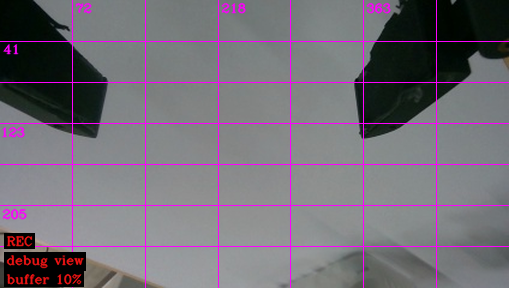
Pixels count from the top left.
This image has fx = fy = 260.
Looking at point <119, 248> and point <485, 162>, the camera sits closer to point <485, 162>.
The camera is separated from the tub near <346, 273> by 32 centimetres.
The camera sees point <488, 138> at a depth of 22 centimetres.
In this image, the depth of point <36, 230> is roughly 34 centimetres.
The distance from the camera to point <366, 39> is 17 centimetres.
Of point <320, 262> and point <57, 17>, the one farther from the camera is point <320, 262>.
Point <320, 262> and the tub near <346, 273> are 4 centimetres apart.
